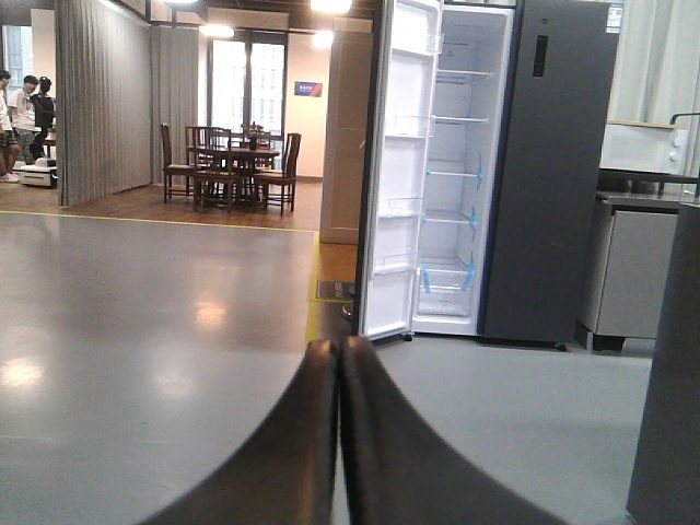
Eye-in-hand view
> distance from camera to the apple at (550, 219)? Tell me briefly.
I can't find the apple in this picture.
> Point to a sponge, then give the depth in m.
I don't see a sponge.
